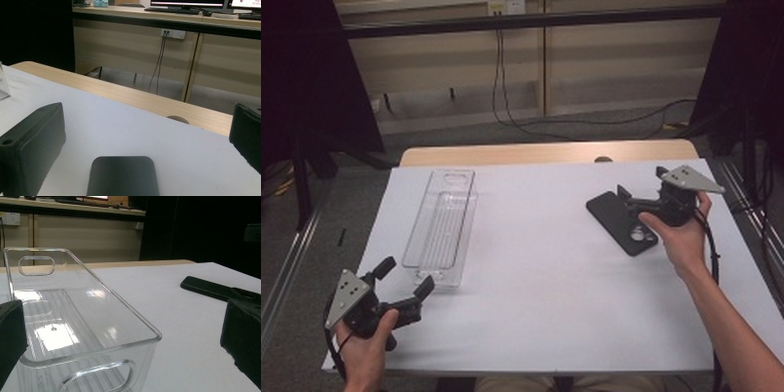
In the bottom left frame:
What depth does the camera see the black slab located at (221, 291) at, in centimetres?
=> 48.1
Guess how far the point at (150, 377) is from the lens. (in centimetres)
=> 22.5
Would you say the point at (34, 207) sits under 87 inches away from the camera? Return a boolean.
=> true
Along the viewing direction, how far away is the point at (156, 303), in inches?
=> 15.3
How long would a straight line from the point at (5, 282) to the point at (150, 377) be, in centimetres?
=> 30.0
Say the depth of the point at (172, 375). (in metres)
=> 0.235
